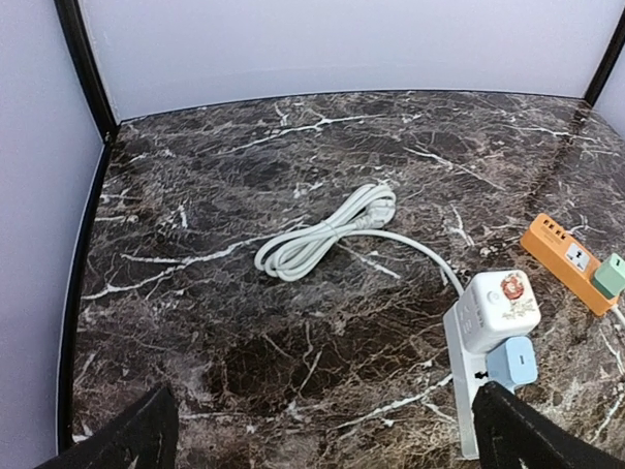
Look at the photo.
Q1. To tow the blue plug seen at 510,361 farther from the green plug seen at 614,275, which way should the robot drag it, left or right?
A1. Left.

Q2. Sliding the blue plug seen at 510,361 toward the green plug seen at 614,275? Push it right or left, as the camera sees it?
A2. Right.

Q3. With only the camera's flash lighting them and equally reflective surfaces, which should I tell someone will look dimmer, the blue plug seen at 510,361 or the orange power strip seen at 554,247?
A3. The orange power strip.

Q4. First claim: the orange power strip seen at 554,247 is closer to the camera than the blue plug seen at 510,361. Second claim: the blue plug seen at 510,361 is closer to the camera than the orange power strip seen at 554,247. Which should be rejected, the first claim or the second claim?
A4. The first claim.

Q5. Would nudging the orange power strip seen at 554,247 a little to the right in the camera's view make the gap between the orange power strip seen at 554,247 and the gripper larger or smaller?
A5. Larger.

